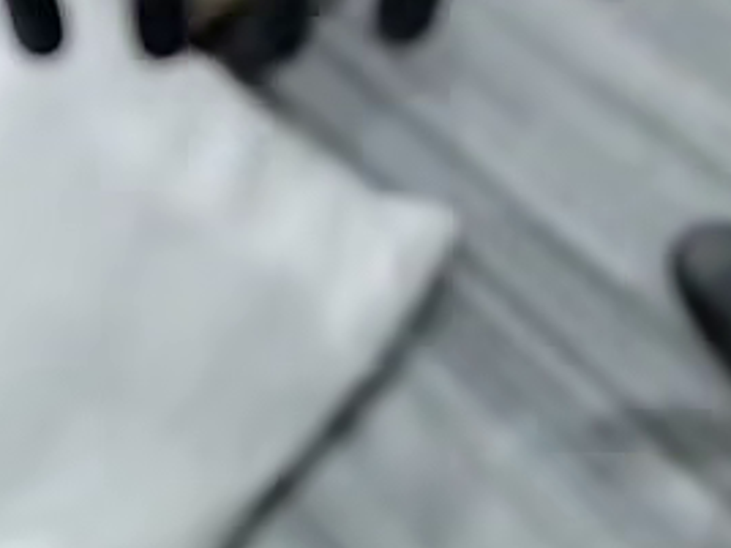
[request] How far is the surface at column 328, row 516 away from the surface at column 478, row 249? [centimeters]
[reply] 21.9 cm
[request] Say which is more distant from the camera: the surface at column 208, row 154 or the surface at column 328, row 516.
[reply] the surface at column 328, row 516
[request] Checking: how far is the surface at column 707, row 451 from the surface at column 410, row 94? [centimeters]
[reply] 32.1 cm
